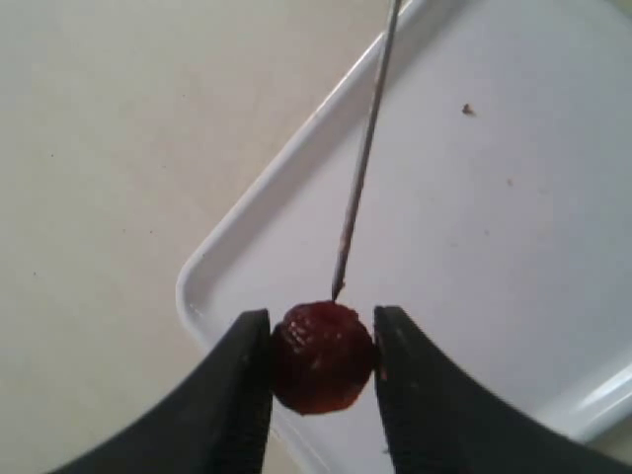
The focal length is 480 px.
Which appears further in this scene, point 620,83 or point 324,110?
point 324,110

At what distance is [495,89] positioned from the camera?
221mm

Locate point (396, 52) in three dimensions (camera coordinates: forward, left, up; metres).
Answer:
(0.233, -0.039, 0.077)

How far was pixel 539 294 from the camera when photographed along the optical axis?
224 millimetres

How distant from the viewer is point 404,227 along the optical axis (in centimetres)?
24.3

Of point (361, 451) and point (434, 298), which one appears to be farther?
point (361, 451)

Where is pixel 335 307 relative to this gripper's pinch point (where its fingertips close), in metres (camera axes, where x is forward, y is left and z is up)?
(0.002, -0.004, 0.009)

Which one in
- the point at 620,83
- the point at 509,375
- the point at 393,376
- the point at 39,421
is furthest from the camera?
the point at 39,421

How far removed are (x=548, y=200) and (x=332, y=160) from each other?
0.103 metres

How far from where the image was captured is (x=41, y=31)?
1.021ft

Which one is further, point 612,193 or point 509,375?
point 509,375

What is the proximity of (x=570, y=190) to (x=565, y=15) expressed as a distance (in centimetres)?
7.4

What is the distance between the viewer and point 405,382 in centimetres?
9.1

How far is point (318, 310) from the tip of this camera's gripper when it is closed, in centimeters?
0.8

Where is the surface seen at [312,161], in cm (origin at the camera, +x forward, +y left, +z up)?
(25.5, 0.1, 2.8)

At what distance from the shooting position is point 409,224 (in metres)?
0.242

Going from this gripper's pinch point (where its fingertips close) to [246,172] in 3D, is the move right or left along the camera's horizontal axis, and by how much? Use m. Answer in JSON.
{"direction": "left", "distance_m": 0.040}

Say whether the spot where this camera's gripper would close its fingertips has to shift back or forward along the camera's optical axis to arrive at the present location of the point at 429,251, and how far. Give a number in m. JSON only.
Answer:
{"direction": "forward", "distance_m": 0.120}

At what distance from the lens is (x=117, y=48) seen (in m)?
0.293

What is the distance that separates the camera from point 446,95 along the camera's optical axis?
0.229 m

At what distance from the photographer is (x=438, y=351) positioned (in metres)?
0.094

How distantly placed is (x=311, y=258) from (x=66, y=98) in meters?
0.189

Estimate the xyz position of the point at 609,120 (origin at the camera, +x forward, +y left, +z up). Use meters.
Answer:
(0.207, -0.125, 0.040)

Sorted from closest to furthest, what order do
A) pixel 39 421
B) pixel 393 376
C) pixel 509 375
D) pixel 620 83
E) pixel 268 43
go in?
pixel 393 376 < pixel 620 83 < pixel 509 375 < pixel 268 43 < pixel 39 421

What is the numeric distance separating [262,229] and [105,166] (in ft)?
0.376

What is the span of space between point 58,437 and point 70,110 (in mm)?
230

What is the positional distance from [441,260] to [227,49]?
160 millimetres
